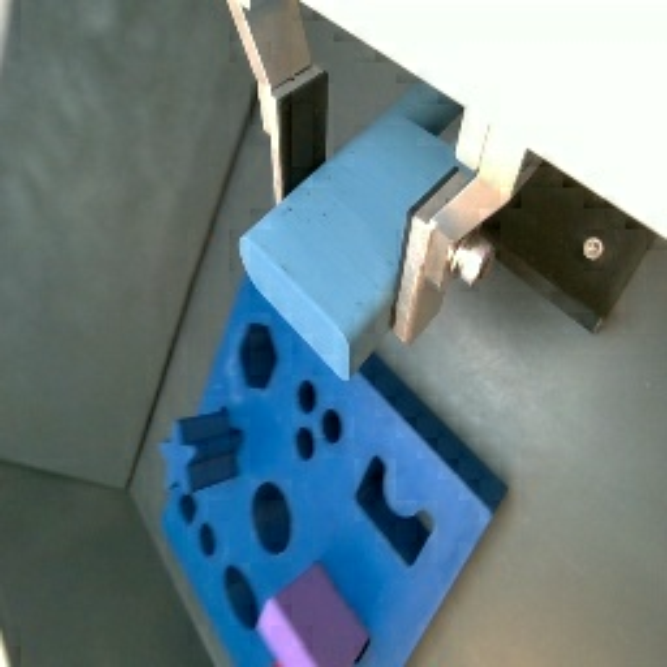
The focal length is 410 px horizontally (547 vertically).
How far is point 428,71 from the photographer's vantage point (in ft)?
0.26

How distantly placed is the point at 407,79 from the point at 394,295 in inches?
9.06

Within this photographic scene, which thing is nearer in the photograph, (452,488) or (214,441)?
(452,488)

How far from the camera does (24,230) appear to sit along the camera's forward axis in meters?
0.40

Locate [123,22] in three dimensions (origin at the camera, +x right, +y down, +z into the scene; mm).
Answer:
(-179, -209, 358)

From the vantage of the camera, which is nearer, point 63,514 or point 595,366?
point 595,366

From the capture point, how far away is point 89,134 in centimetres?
38.4

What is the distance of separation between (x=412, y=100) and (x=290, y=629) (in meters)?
0.23

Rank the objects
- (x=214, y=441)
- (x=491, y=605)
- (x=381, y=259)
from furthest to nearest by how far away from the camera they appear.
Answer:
(x=214, y=441), (x=491, y=605), (x=381, y=259)

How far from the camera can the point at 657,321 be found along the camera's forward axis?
0.23 meters

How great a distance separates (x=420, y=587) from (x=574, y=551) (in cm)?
9.7

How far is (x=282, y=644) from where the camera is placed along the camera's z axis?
0.827ft

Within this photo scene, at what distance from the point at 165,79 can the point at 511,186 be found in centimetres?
37.3

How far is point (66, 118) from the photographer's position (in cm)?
37.7

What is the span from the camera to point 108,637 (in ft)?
1.36

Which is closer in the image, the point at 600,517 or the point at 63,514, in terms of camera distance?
the point at 600,517

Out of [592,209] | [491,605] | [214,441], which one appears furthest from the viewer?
[214,441]

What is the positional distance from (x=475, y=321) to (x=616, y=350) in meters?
0.08

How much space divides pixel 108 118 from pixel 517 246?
367 millimetres

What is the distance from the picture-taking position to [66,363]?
0.46 meters

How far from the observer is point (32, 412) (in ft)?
1.53

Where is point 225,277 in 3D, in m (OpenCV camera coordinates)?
(-0.105, -0.046, 0.426)

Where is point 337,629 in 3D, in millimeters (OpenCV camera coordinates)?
(8, 144, 265)
